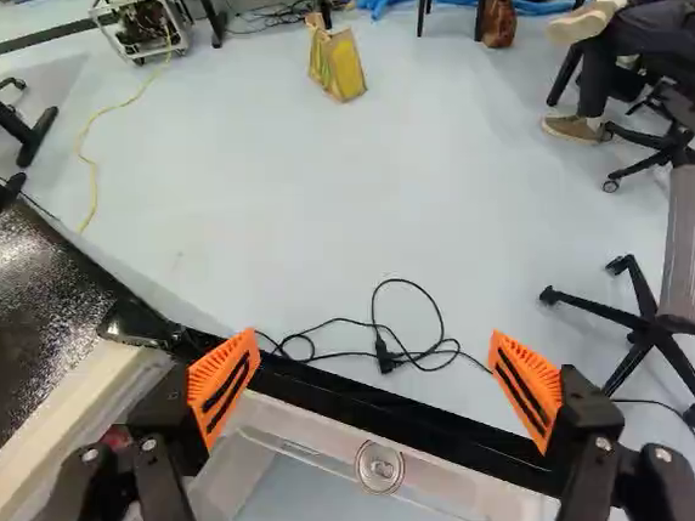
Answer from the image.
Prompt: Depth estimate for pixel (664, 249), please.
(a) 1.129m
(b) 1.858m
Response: a

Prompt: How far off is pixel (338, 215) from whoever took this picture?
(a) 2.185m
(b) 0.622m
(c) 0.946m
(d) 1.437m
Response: d

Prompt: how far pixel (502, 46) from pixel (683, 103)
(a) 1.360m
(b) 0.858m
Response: a

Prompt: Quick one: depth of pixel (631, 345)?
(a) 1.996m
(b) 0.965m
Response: b

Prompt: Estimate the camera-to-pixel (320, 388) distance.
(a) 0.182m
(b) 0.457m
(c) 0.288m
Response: c

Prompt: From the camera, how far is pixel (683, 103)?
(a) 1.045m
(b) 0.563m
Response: a

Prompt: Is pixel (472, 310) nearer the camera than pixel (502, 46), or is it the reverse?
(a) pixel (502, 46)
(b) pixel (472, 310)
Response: b

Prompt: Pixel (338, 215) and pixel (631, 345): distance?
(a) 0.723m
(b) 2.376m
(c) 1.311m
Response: c

